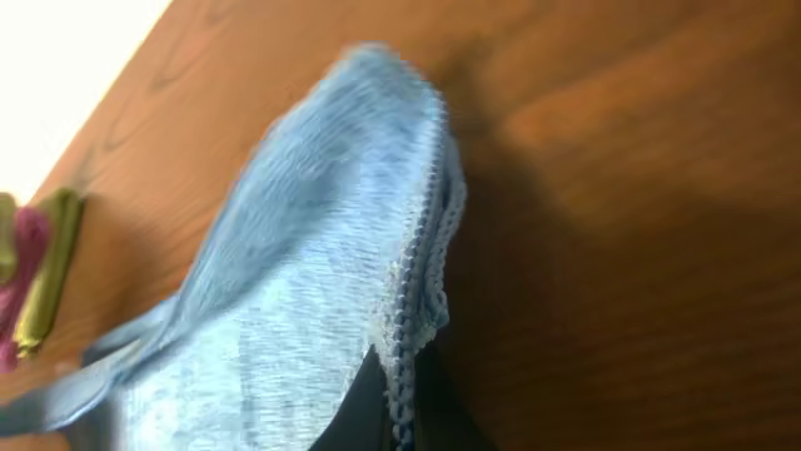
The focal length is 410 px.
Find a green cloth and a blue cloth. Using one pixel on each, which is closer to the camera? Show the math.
Green cloth: at (59, 207), depth: about 39.8 cm
Blue cloth: at (220, 375), depth: about 16.7 cm
Depths: 16.7 < 39.8
Answer: blue cloth
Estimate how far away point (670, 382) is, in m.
0.086
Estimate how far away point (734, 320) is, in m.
0.082
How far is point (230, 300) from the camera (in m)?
0.171
